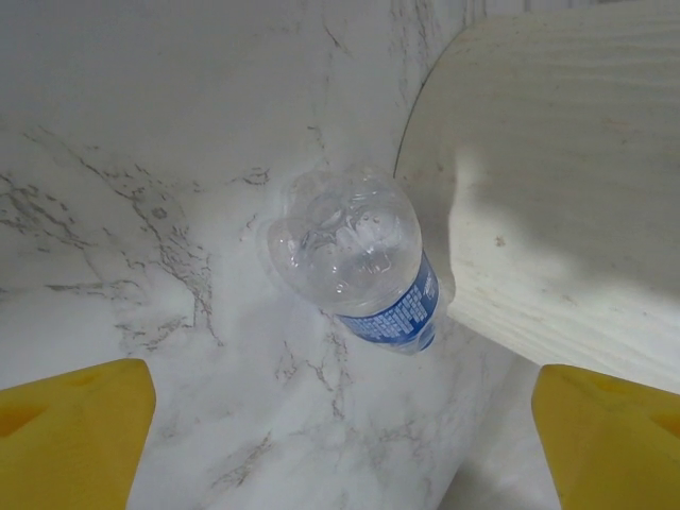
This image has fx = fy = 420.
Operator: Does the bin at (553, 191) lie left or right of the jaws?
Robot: Looks like right.
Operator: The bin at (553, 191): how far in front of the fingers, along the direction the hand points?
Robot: 11.3cm along the approach axis.
